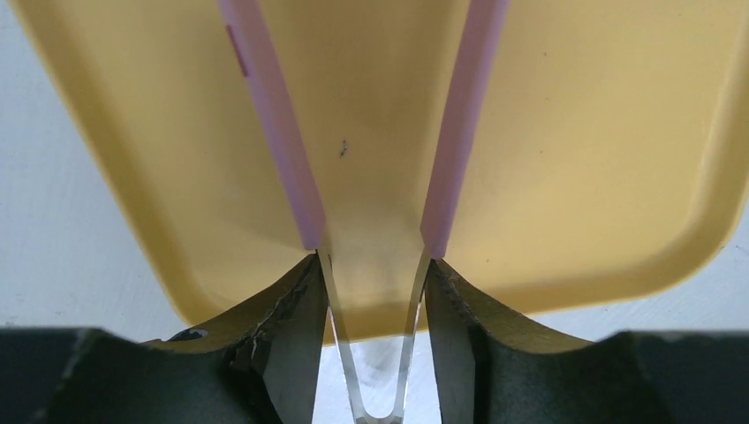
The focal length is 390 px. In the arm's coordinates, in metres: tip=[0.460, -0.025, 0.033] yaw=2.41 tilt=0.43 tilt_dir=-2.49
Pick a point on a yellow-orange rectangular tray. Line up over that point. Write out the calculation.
Yellow-orange rectangular tray: pixel (583, 177)
Where the gripper would land: (374, 254)
Gap right in the image ≈ 0.078 m
Gap up in the image ≈ 0.033 m
Image right, in the arm's axes = (cos(yaw), sin(yaw)) = (cos(2.41), sin(2.41)) = (-0.744, 0.668)
Image up, in the arm's axes = (-sin(yaw), cos(yaw)) = (-0.668, -0.744)
Move = gap right × image right + gap up × image up = 0.078 × (-0.744, 0.668) + 0.033 × (-0.668, -0.744) = (-0.080, 0.028) m
Goal = tip + move = (0.460, -0.025) + (-0.080, 0.028) = (0.380, 0.003) m
Distance to move = √((-0.080)² + 0.028²) = 0.085 m
Lined up before moving (within 0.02 m)? 0.085 ≥ 0.02, so no
